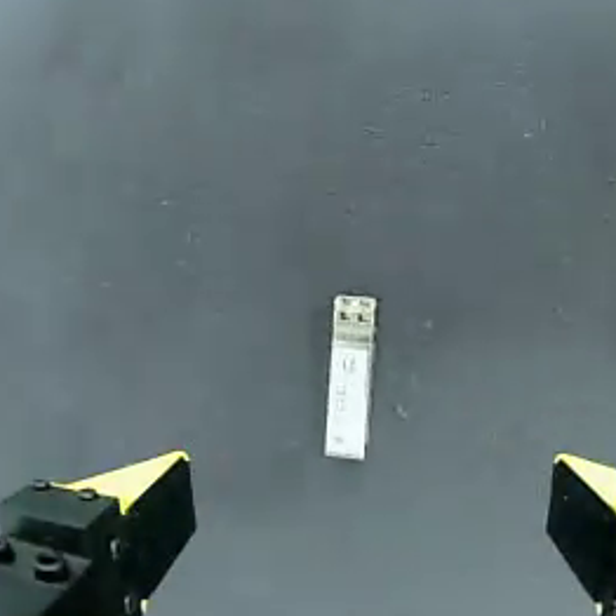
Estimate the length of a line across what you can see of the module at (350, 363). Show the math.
True size: about 5.7 cm
Edges: (345, 457), (355, 295)
Apparent size = sqrt((355 - 345)^2 + (457 - 295)^2) = 162 px
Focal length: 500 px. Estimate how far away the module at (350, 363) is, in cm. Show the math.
Distance = focal length * true size / apparent size = 500 * 5.7 / 162 = 17.6 cm
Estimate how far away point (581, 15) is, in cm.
17.1
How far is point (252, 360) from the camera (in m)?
0.175
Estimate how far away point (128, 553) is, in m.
0.068
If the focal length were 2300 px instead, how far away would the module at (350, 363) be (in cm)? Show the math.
Distance = focal length * true size / apparent size = 2300 * 5.7 / 162 = 80.9 cm
